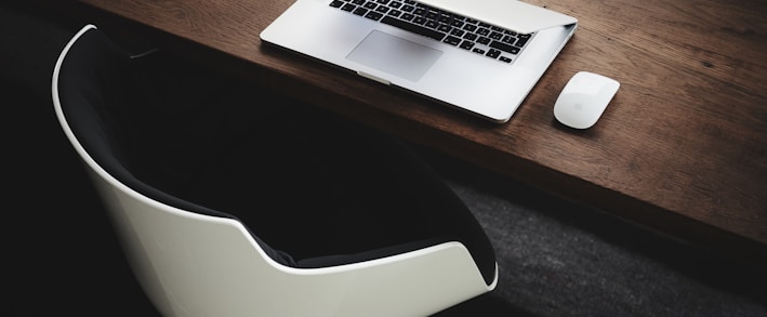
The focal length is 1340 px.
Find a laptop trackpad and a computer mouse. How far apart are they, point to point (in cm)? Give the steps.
Laptop trackpad: pixel (394, 55), depth ≈ 181.7 cm
Computer mouse: pixel (584, 100), depth ≈ 171.6 cm
Offset across the image ≈ 25.1 cm
Depth offset = 181.7 - 171.6 = 10.1 cm
Straight-line distance = √(offset across the image² + depth offset²) = √(25.1² + 10.1²) = 27.1 cm
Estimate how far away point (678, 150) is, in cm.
170.6
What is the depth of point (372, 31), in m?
1.86
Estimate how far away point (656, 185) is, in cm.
166.6
